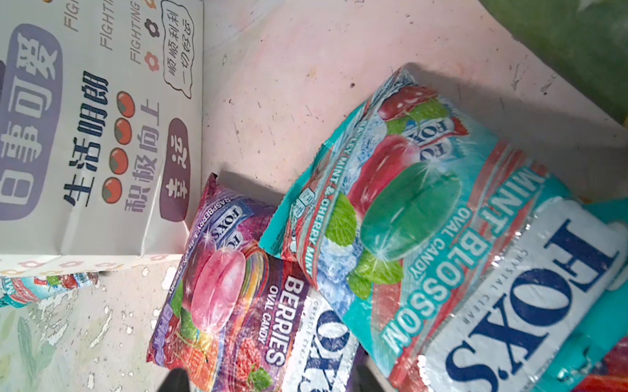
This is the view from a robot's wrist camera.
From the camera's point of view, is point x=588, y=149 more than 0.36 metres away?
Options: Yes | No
No
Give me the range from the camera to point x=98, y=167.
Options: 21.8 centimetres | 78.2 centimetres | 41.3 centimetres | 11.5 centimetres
21.8 centimetres
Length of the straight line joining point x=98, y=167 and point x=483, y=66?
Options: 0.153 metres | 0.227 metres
0.227 metres
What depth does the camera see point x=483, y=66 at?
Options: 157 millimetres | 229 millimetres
229 millimetres
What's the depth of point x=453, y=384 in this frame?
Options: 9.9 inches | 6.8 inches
6.8 inches
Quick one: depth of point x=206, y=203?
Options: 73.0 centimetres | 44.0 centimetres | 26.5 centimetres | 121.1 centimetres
26.5 centimetres
